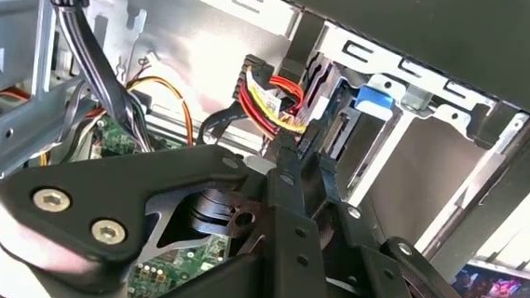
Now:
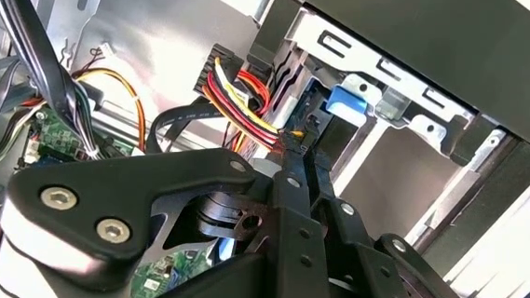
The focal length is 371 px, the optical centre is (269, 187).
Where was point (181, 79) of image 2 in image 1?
[220, 78]
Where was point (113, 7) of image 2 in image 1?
[154, 19]
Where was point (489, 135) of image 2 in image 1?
[512, 119]
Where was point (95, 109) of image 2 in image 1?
[147, 113]
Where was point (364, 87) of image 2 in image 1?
[389, 84]
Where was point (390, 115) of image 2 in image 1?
[416, 105]
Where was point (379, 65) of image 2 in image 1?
[400, 65]
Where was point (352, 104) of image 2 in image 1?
[379, 100]
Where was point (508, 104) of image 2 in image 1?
[527, 90]
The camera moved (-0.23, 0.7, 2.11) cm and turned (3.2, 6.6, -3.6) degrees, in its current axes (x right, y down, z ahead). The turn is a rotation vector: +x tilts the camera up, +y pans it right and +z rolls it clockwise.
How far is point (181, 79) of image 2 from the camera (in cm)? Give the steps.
Match in image 1: (220, 78)
Lens distortion: small
With the camera's turn undone = (220, 78) rotated by (-3.2, -6.6, 3.6) degrees = (183, 94)
Disparity in y = 94 - 79 = 15 px
Pixels from centre = 94 - 187 = -93 px
Depth = (focal length × move down - pixels from centre × move ahead) / disparity = (371 × 0.7 - (-93) × 2.11) / 15 = (259.7 - (-196.23)) / 15 = 455.93 / 15 = 30.4 cm
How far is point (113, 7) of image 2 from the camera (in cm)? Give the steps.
Match in image 1: (154, 19)
Lens distortion: small
With the camera's turn undone = (154, 19) rotated by (-3.2, -6.6, 3.6) degrees = (119, 29)
Disparity in y = 29 - 7 = 22 px
Pixels from centre = 29 - 187 = -158 px
Depth = (focal length × move down - pixels from centre × move ahead) / disparity = (371 × 0.7 - (-158) × 2.11) / 22 = (259.7 - (-333.38)) / 22 = 593.08 / 22 = 27.0 cm
